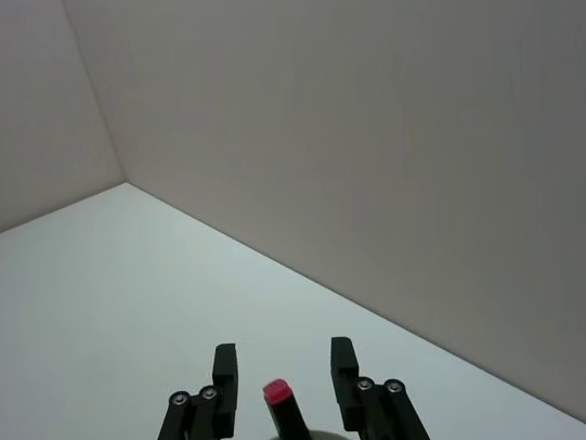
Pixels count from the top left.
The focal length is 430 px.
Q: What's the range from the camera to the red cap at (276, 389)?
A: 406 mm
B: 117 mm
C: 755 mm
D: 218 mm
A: D
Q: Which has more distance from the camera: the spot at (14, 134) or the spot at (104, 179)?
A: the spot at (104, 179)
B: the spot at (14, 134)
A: A
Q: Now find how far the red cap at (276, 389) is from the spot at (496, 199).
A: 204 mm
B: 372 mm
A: A
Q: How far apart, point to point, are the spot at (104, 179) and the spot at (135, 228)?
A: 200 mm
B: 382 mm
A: A
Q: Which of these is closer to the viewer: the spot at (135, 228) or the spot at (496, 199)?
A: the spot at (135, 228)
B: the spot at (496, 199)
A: B
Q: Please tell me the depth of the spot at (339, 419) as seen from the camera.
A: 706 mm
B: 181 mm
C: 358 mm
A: C
